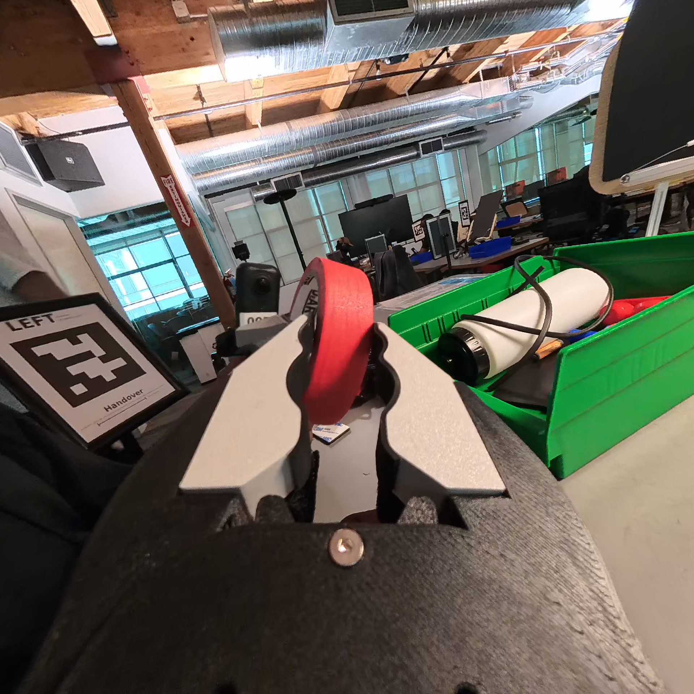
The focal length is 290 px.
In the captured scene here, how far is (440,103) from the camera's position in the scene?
15.147 feet

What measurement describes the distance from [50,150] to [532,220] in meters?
5.769

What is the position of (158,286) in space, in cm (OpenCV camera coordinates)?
(-301.8, -96.2, 465.3)

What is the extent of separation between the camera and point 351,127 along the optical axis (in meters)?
4.369

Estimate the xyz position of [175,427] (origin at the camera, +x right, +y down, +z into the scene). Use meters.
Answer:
(-0.045, 0.021, 0.076)

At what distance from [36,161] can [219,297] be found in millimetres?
2404

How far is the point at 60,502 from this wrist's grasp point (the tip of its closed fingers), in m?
0.333

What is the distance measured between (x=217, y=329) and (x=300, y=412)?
13.385 ft

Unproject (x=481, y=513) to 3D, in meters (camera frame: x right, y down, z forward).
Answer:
(0.028, 0.034, 0.060)

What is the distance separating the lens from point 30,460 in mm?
299

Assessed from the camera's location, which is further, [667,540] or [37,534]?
[37,534]

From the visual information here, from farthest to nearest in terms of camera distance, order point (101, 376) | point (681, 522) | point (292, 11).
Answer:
point (292, 11) > point (101, 376) > point (681, 522)

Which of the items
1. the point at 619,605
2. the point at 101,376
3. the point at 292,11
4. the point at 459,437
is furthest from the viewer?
the point at 292,11

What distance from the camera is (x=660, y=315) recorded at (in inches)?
7.04

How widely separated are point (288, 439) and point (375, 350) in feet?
0.215

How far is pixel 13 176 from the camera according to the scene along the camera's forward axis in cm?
265.4

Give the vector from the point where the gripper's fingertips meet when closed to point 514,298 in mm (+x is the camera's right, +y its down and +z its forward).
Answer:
(202, -43, 192)

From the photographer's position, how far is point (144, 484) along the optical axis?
0.207 ft

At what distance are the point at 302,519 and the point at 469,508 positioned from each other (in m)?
0.208

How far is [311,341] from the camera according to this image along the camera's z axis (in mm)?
131

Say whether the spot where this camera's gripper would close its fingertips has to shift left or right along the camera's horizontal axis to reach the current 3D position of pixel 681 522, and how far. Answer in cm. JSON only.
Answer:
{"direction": "right", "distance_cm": 18.3}

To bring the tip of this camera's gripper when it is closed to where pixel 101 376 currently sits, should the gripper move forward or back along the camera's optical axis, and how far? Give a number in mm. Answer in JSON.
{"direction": "forward", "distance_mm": 427}

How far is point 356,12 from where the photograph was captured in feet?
6.991

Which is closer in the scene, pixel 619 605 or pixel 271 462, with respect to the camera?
pixel 271 462

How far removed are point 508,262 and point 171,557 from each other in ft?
9.756

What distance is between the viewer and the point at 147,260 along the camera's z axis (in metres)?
4.571

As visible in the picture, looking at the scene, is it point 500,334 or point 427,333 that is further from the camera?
point 427,333
